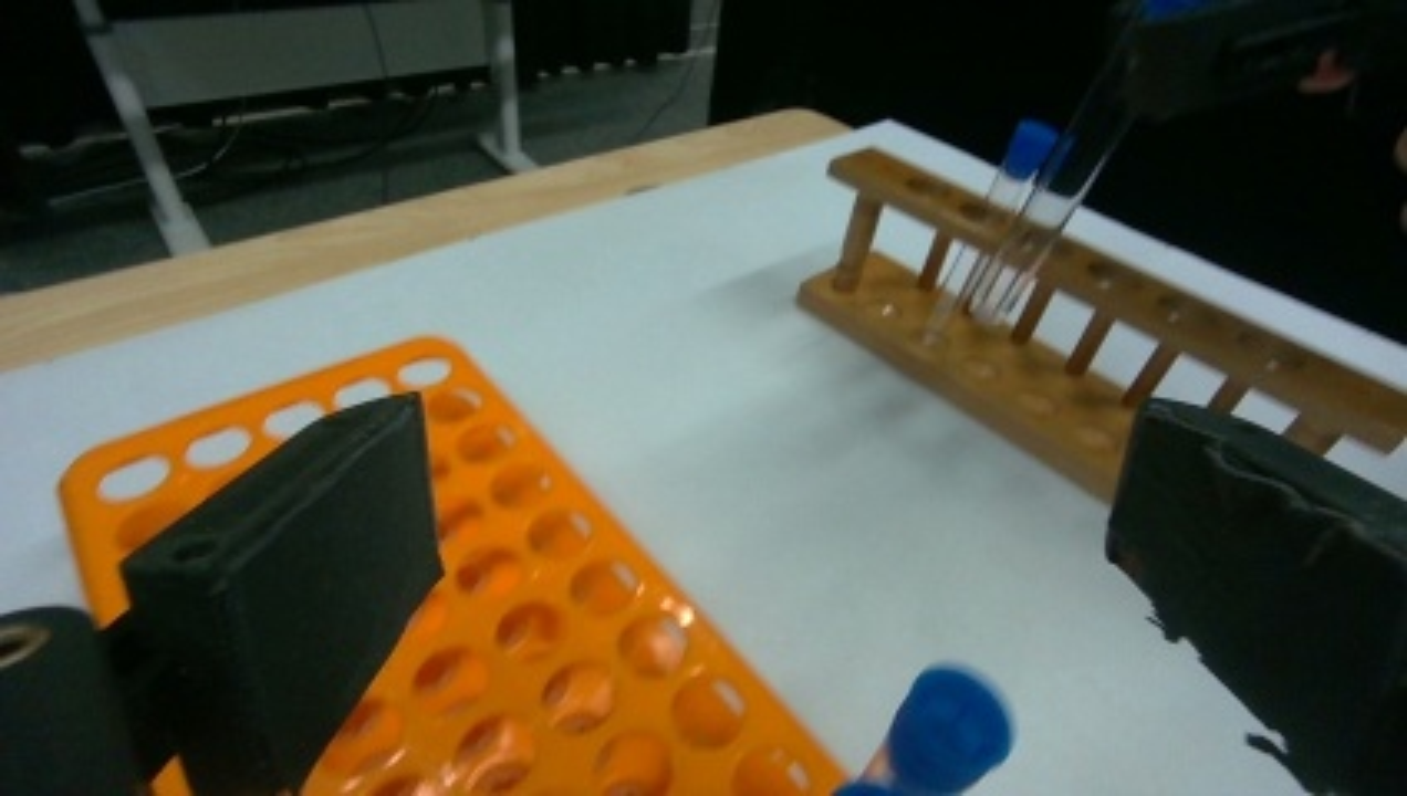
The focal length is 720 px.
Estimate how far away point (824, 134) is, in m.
0.648
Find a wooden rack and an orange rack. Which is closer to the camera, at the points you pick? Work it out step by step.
Wooden rack: at (1027, 389), depth ~ 34.4 cm
Orange rack: at (565, 684), depth ~ 18.0 cm
Depths: 18.0 < 34.4
Closer: orange rack
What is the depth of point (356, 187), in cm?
172.0
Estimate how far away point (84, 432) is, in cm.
28.1
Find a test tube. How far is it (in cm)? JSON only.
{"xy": [944, 744], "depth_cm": 10.6}
